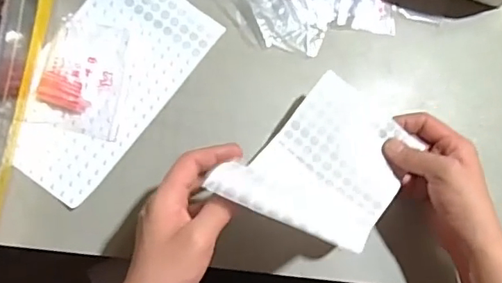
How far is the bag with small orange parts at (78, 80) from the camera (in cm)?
49.0
